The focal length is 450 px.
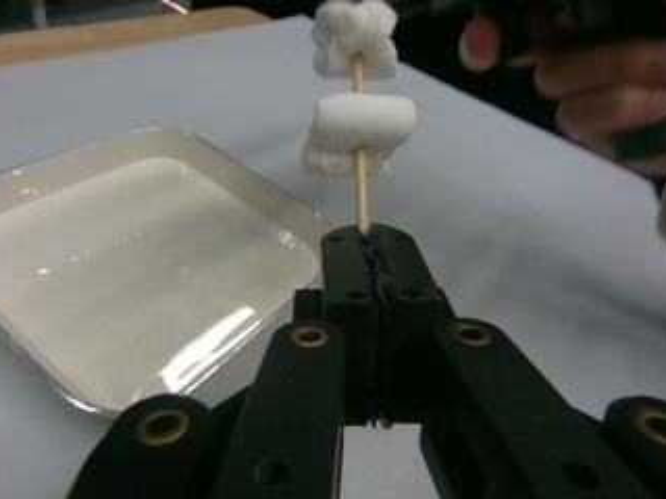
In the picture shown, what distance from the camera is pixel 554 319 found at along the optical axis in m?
0.271

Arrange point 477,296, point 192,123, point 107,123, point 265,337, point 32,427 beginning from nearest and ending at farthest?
point 32,427, point 265,337, point 477,296, point 107,123, point 192,123

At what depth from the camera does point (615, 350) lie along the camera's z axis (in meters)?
0.266

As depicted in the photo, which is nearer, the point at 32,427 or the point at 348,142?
the point at 348,142

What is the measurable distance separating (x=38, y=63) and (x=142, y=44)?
96mm

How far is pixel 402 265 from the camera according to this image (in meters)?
0.088

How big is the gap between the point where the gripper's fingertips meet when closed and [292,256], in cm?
13.7

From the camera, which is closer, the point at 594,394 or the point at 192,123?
the point at 594,394

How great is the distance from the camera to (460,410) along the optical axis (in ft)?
0.204

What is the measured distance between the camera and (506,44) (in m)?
0.189

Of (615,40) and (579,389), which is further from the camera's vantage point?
(579,389)

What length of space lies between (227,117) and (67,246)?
0.168 meters

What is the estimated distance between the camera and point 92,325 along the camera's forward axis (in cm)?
18.6

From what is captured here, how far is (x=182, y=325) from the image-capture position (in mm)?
198

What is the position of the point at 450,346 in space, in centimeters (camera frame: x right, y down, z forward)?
(1.8, 1.5, 7.1)

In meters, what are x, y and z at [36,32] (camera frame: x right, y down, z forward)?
(-0.271, -0.199, 0.398)

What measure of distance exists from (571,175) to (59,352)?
430mm

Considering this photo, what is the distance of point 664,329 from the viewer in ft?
0.963

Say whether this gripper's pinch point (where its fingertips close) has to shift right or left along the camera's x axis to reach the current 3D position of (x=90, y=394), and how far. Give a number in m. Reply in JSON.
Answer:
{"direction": "left", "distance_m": 0.098}

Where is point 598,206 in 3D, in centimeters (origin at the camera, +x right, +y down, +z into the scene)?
(22.8, -3.7, 39.4)

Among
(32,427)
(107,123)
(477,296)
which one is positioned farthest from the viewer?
(107,123)

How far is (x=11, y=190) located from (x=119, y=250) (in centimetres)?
6.1

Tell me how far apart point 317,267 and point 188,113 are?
0.560 feet

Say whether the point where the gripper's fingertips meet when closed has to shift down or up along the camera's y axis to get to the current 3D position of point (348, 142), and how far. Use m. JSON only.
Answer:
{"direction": "up", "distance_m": 0.037}

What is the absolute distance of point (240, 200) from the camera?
265 mm

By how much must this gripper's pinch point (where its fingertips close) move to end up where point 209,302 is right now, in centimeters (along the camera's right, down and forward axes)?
(-6.5, 1.8, 9.8)

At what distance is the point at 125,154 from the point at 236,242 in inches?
3.49
